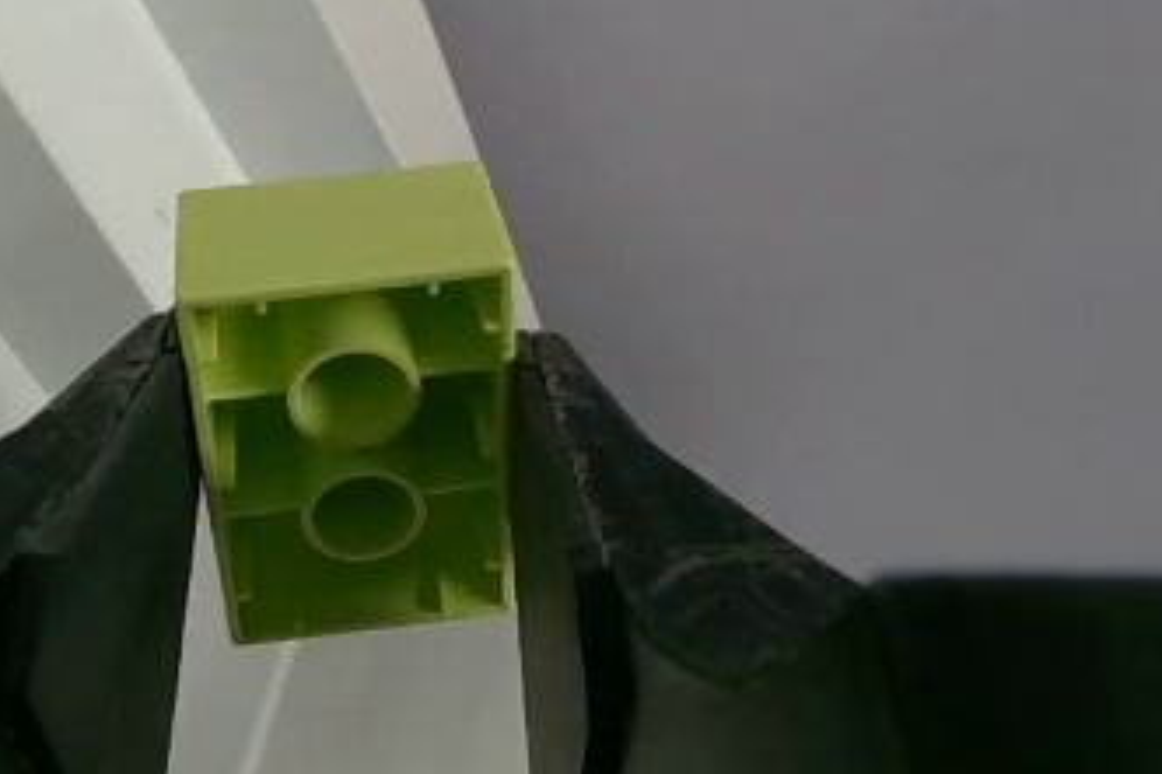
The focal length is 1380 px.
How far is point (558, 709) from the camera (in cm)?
9.6
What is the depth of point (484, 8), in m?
0.46
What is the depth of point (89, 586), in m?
0.09
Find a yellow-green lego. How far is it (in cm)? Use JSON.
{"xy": [344, 302], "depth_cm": 13.4}
